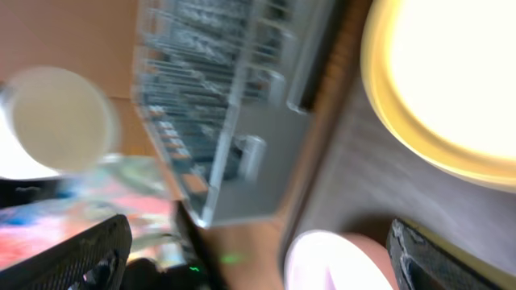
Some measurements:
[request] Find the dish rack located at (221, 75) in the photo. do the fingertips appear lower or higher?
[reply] lower
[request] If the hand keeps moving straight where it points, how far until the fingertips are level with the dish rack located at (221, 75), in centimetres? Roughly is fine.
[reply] 38 centimetres
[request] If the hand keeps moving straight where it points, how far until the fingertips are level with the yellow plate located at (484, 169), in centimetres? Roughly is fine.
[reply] 7 centimetres
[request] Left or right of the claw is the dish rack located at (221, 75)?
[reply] left
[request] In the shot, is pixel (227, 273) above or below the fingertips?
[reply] below
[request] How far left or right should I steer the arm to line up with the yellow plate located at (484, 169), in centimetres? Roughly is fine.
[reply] right 14 centimetres
